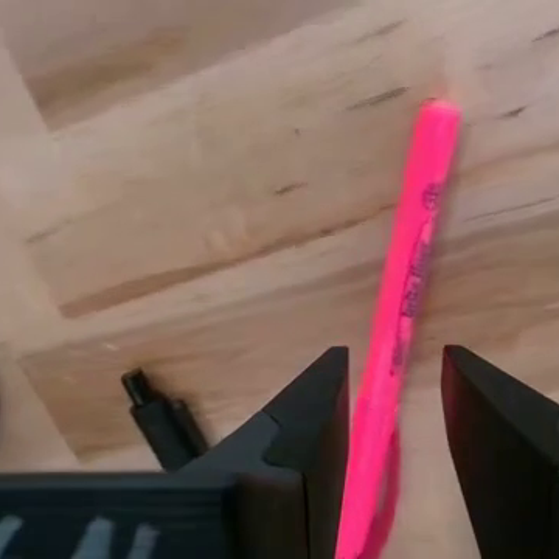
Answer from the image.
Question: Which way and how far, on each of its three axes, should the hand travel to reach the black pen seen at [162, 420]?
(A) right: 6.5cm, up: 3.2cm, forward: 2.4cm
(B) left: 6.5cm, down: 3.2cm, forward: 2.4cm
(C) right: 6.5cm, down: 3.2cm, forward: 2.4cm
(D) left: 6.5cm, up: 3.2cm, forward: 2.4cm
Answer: B

